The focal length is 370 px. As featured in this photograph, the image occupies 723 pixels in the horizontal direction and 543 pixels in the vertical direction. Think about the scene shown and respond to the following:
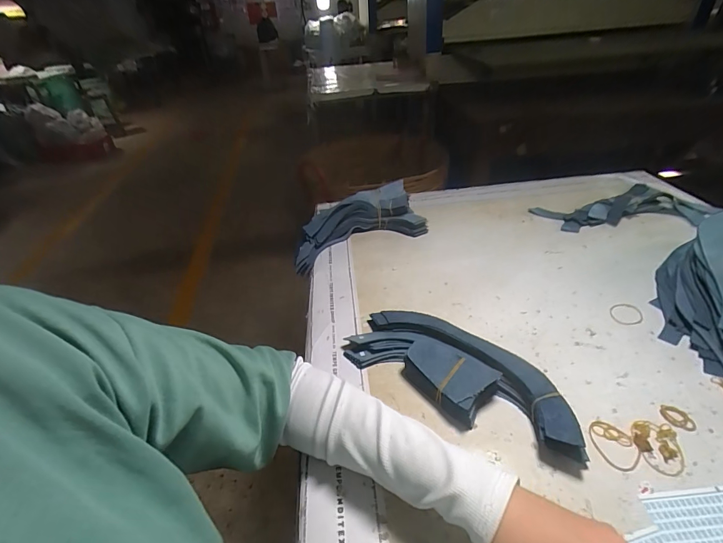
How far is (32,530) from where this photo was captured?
0.485ft

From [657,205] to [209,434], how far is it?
81.2cm

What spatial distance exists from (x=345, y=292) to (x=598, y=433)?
340 millimetres

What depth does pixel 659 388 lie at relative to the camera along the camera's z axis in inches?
15.26

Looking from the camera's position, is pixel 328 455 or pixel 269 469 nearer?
pixel 328 455

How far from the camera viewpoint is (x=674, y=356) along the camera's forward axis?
42.1 cm

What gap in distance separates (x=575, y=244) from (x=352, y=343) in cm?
41.9

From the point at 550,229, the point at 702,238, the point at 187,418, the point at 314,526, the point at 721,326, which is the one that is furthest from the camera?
the point at 550,229

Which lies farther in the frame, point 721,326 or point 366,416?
point 721,326

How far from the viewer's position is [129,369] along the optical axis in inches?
8.57

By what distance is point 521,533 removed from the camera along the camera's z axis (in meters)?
0.225

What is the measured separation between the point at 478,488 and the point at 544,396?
0.476ft

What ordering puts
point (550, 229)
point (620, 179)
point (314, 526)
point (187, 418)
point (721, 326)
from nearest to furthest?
point (187, 418) < point (314, 526) < point (721, 326) < point (550, 229) < point (620, 179)

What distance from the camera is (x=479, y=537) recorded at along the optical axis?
23.9cm

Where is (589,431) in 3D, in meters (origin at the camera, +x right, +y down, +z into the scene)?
(0.218, 0.152, 0.354)

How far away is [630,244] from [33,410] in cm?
75.2

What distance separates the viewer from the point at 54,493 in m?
0.160

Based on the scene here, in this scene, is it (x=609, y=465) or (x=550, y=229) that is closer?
(x=609, y=465)

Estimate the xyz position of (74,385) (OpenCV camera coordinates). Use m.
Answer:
(-0.145, 0.057, 0.187)

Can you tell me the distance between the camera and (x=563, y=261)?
0.580 meters

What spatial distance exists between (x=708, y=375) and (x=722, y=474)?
0.389 ft

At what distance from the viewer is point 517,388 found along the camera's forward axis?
0.382m

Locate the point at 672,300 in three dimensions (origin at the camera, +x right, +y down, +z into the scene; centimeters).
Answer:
(39.8, 3.7, 47.6)
